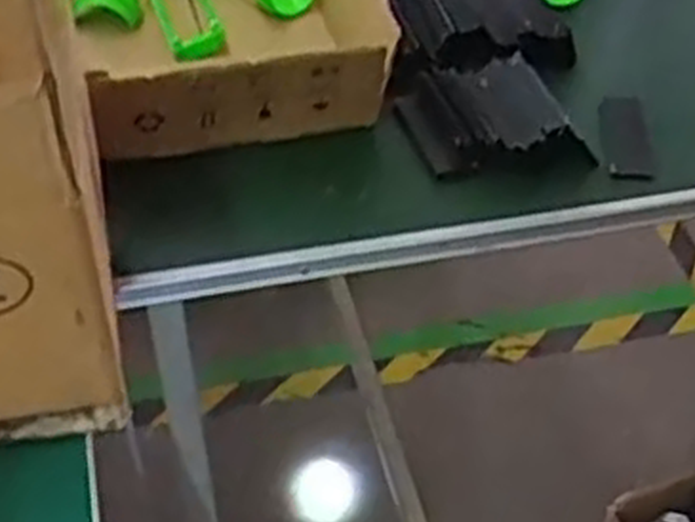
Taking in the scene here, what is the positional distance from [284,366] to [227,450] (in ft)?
0.587

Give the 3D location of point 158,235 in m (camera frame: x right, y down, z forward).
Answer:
(-0.122, -0.017, 0.730)

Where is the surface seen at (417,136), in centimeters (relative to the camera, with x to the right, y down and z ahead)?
(5.1, -9.0, 81.9)

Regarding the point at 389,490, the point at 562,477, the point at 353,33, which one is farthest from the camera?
the point at 562,477

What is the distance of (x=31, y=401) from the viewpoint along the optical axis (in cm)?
54.5

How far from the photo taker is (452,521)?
1643 mm

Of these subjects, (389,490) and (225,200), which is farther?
(389,490)

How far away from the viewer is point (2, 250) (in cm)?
47.3

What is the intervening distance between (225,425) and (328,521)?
0.201 metres

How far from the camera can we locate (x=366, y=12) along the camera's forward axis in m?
0.855

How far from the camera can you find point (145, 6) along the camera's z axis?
3.039ft

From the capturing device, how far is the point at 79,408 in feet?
1.826

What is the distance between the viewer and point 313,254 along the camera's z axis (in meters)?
0.733

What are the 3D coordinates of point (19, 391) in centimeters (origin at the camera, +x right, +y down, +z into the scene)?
(-15.8, 6.3, 53.9)

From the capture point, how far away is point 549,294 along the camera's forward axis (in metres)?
1.738

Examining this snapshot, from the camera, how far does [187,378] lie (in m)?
0.838

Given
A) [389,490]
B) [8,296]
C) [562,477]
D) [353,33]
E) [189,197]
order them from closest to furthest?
[8,296] → [189,197] → [353,33] → [389,490] → [562,477]

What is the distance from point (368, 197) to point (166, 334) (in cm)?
17.1

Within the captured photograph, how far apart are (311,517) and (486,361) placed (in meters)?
0.397

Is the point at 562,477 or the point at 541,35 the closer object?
the point at 541,35

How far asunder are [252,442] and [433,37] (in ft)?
2.675

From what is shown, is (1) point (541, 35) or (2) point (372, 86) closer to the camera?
(2) point (372, 86)

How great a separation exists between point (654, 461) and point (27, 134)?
1434mm
